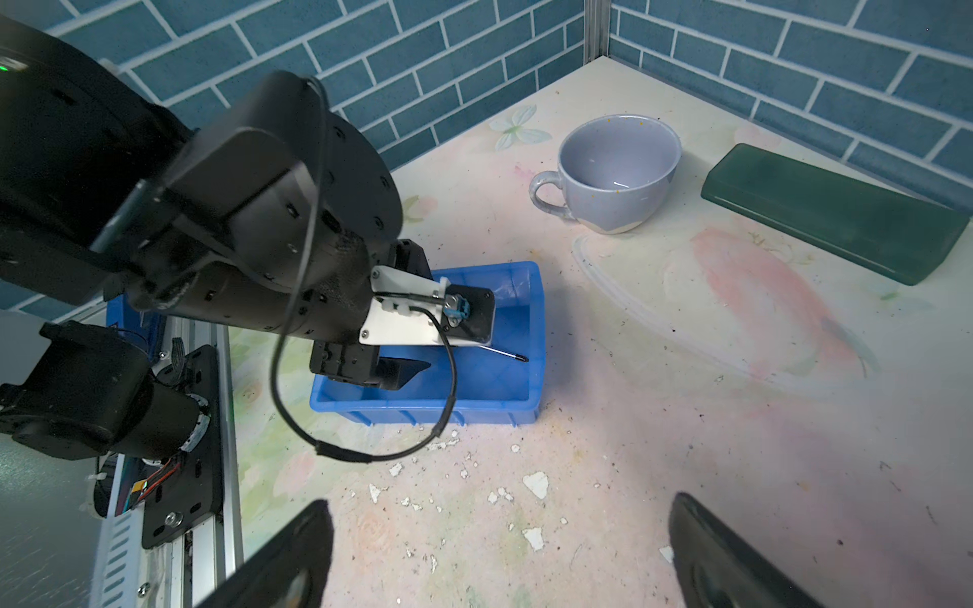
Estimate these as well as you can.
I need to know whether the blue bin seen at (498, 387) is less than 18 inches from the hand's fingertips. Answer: Yes
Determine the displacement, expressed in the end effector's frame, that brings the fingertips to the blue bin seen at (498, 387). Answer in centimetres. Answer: Move 0.8 centimetres right, 11.8 centimetres down and 20.5 centimetres forward.
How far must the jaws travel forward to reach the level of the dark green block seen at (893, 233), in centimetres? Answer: 24.3 centimetres in the pointing direction.
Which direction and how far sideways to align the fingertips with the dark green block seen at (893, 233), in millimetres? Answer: Close to 365 millimetres right.
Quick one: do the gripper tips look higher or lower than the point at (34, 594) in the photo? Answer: The gripper tips are higher in the photo.
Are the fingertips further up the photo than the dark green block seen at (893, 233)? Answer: No.
